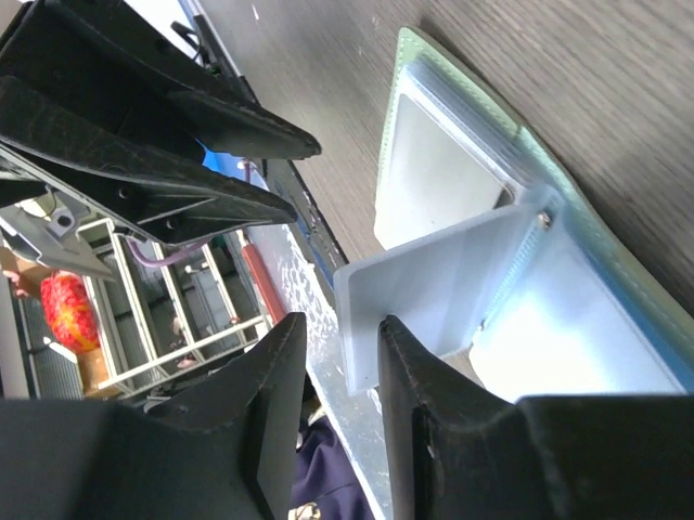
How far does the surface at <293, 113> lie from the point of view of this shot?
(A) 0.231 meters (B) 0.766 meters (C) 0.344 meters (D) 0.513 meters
C
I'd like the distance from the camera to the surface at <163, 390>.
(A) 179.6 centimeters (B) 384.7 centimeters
B
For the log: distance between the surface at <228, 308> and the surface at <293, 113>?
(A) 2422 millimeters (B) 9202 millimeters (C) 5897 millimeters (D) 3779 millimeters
D
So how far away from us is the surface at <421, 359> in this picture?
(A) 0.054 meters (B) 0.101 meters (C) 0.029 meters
B
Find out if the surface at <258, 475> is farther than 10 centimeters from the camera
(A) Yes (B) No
B
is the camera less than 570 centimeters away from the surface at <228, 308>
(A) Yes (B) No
A
